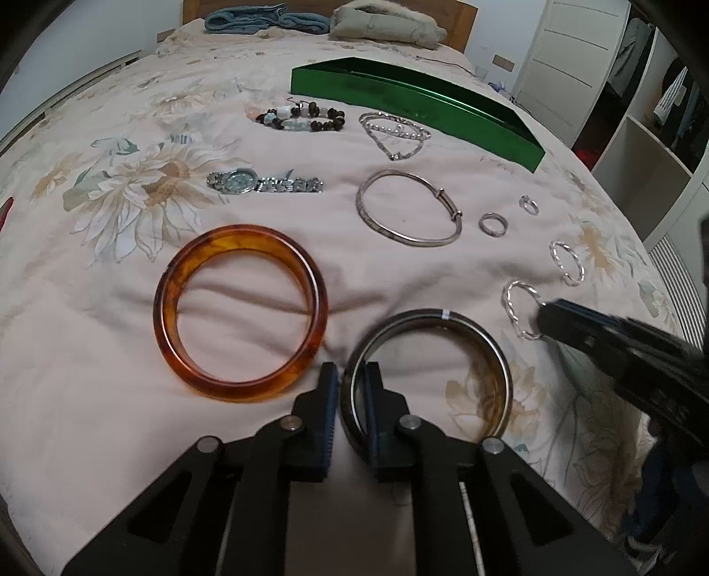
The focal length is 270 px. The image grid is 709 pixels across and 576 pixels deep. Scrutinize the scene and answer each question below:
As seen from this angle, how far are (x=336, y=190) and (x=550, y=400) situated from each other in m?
0.168

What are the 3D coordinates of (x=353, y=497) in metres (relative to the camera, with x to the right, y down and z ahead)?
(0.001, 0.070, 0.077)

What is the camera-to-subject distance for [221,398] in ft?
0.283

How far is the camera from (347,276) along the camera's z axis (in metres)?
0.121

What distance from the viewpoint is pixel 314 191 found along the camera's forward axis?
5.98 inches

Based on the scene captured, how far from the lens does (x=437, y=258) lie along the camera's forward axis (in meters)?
0.138

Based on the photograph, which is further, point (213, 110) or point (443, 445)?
point (213, 110)

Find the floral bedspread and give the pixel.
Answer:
(111, 310)

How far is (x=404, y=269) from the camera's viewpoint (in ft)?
0.424

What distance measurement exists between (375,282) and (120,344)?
0.120 metres

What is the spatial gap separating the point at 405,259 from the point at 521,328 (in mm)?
73

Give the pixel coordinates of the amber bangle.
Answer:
(242,310)

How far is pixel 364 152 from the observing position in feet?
0.602

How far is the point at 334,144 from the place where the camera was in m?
0.183

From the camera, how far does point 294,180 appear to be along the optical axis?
0.154 metres

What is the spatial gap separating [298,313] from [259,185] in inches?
3.48

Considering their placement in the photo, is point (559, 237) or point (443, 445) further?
point (559, 237)

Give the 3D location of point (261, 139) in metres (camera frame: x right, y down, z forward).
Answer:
(-0.069, -0.123, 0.176)

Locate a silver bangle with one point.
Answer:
(410, 208)

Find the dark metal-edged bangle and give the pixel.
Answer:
(428, 377)
